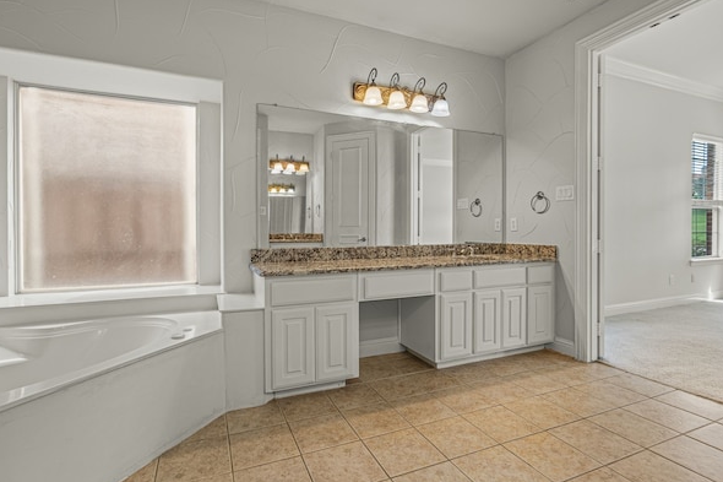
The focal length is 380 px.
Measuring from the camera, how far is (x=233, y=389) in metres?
2.16

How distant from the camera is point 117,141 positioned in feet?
9.17

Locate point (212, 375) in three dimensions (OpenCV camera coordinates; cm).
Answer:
(-81, 73, 206)

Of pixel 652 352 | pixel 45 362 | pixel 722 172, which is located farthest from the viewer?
pixel 722 172

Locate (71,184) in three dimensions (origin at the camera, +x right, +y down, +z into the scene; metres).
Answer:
(-2.06, -0.40, 2.69)

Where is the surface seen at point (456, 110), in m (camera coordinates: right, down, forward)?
(0.83, -1.14, 3.33)

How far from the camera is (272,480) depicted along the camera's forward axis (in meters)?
1.57

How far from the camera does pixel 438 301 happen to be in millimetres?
2685

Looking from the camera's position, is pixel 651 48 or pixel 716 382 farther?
pixel 651 48

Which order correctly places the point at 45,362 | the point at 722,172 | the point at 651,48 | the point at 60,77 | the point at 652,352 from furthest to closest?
the point at 722,172 > the point at 651,48 > the point at 652,352 > the point at 60,77 > the point at 45,362

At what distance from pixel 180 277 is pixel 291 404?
1.43 metres

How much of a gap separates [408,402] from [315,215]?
1445mm

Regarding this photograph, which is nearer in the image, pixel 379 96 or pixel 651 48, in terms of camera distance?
pixel 379 96

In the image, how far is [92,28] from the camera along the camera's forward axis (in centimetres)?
225

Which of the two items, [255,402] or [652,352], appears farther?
[652,352]

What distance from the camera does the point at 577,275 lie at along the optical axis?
9.60 feet

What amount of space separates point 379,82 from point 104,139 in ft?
6.87

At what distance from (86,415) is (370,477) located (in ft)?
3.73

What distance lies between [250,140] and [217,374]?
153cm

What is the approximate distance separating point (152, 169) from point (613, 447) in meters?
3.35

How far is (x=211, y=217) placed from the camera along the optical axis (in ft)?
9.77

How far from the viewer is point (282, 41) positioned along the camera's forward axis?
2694mm

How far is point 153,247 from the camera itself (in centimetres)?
292
